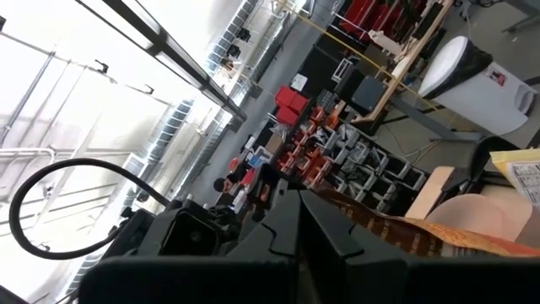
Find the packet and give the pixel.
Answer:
(405, 232)

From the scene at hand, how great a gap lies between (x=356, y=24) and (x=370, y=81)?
112.20 inches

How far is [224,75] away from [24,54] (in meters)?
2.60

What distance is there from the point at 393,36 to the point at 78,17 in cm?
269.5

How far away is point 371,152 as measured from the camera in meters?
2.11

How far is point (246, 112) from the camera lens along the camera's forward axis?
479.5 centimetres

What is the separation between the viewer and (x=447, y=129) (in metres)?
2.25

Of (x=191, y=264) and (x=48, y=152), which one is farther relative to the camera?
(x=48, y=152)

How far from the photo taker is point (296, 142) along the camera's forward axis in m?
2.16

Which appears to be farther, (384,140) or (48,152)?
(384,140)

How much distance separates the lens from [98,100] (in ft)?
9.51

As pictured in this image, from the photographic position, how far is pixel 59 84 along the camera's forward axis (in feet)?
7.92

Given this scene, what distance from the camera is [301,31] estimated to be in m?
4.62

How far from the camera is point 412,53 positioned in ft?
6.43

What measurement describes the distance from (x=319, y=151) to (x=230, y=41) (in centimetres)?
261.6

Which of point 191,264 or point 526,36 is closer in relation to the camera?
point 191,264

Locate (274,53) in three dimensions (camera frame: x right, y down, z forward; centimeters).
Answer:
(5.9, -172.3, 469.8)

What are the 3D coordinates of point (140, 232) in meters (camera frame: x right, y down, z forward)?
(-0.117, 0.070, 0.242)
